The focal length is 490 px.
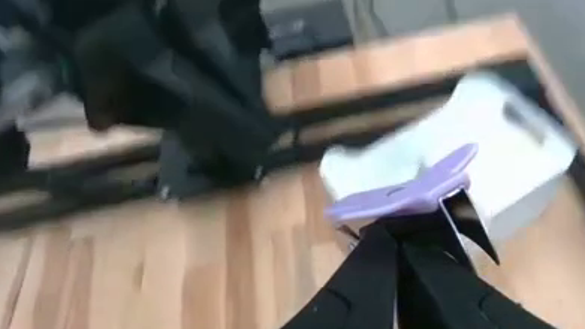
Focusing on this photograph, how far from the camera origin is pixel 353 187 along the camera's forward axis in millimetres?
454

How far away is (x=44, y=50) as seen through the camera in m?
0.20

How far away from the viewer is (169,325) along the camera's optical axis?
1.554 feet

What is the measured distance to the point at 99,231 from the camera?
0.57 meters

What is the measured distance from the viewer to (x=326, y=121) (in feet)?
1.88

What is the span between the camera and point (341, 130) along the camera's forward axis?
559 mm

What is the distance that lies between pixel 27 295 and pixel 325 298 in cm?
55.3

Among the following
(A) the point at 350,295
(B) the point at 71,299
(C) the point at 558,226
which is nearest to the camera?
(A) the point at 350,295

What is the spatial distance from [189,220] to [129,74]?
0.36m

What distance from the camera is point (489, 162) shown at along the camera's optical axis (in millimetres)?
484

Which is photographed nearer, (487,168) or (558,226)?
(558,226)

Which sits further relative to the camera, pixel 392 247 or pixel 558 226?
pixel 558 226

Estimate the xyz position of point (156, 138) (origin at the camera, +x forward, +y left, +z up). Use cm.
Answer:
(61.3, 16.3, 3.2)

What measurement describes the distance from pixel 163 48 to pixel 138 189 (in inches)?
15.26

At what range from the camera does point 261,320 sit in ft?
1.49

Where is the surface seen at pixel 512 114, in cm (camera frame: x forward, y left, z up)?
(45.2, -21.4, 4.9)

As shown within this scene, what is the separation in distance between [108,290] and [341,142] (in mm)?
287
